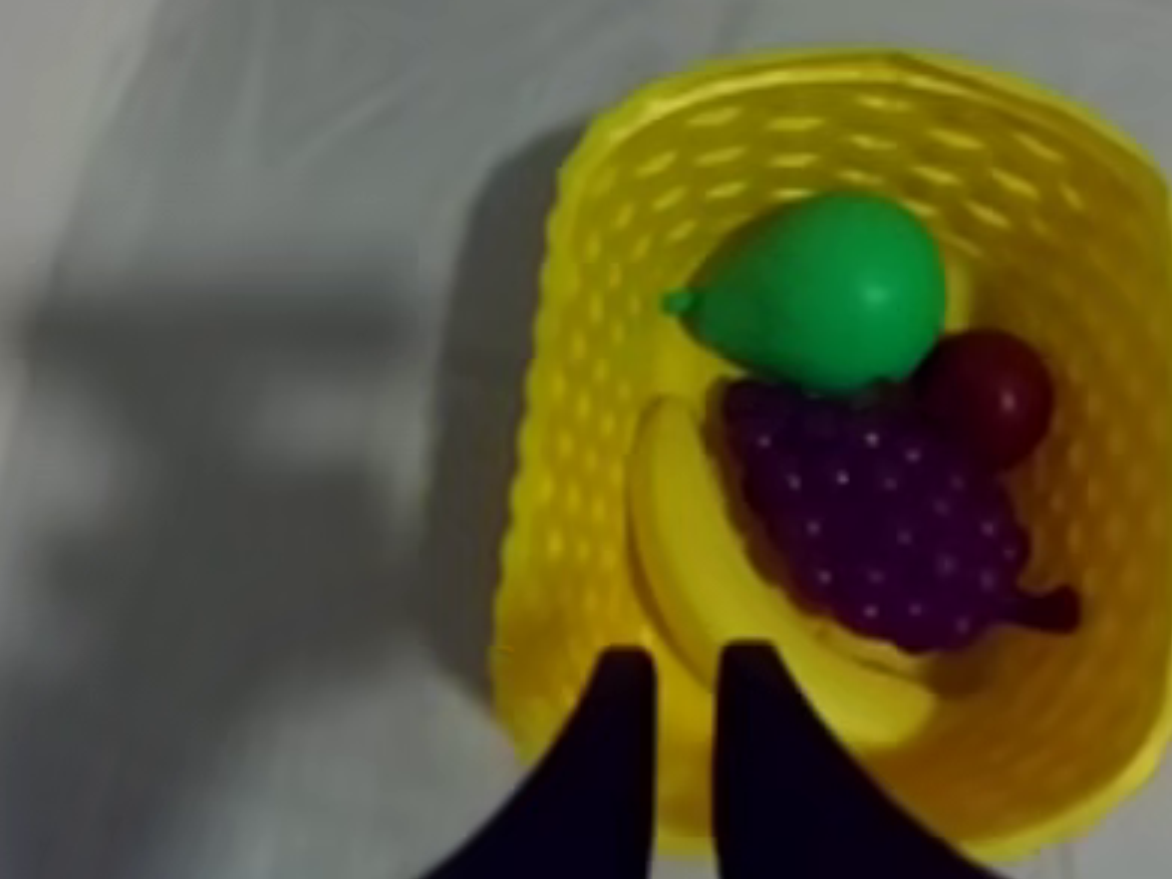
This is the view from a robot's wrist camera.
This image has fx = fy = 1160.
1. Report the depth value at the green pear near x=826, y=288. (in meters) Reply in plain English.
The z-distance from the camera to the green pear near x=826, y=288 is 0.377 m.
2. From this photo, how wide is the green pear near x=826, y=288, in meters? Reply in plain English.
The green pear near x=826, y=288 has a width of 0.077 m.
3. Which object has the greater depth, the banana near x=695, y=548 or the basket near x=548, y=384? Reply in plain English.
Between the basket near x=548, y=384 and the banana near x=695, y=548, the one that lies farther from the camera is the banana.
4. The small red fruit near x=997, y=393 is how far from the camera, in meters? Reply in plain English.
The camera sees the small red fruit near x=997, y=393 at a depth of 0.373 m.
